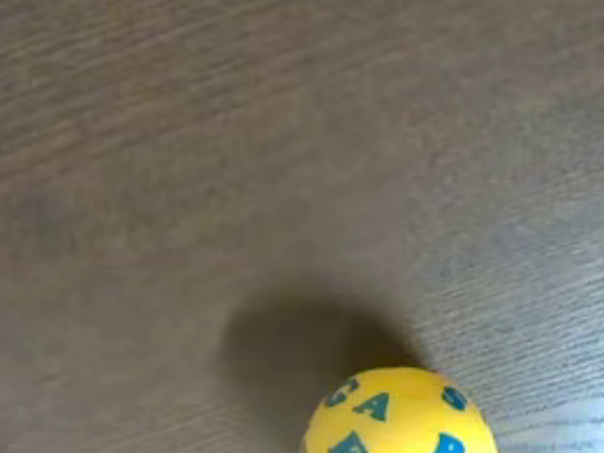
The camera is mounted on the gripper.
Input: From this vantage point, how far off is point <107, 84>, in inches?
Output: About 10.6 inches.
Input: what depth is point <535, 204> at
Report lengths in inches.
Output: About 10.7 inches.
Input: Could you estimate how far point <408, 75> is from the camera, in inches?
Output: About 10.5 inches.
